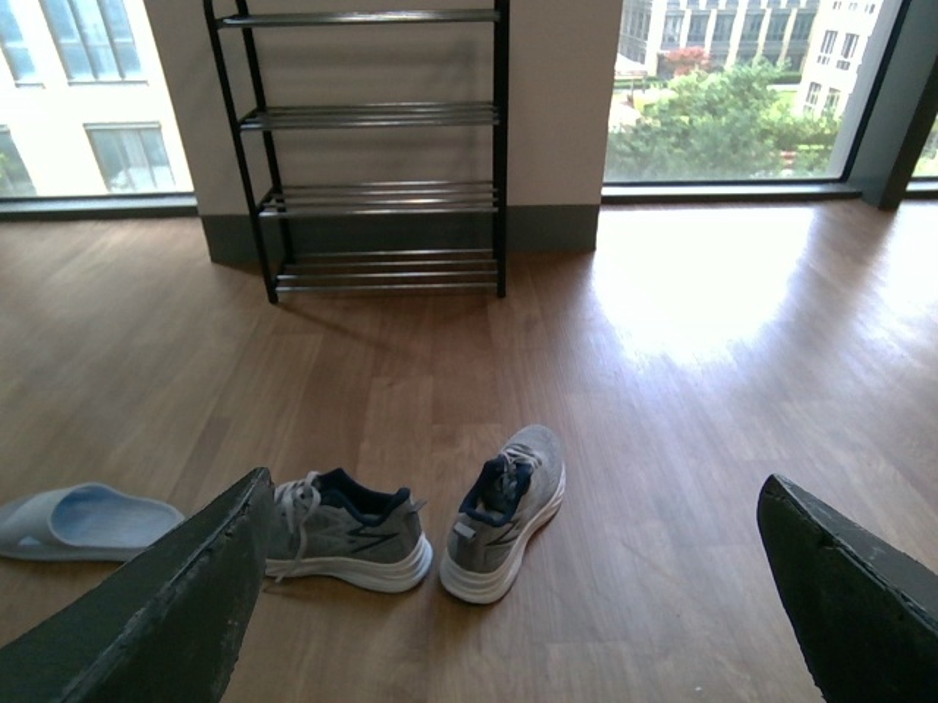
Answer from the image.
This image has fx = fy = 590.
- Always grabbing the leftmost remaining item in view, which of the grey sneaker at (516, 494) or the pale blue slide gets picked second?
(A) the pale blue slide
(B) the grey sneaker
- (B) the grey sneaker
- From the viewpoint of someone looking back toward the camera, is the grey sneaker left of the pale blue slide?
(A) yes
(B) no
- (A) yes
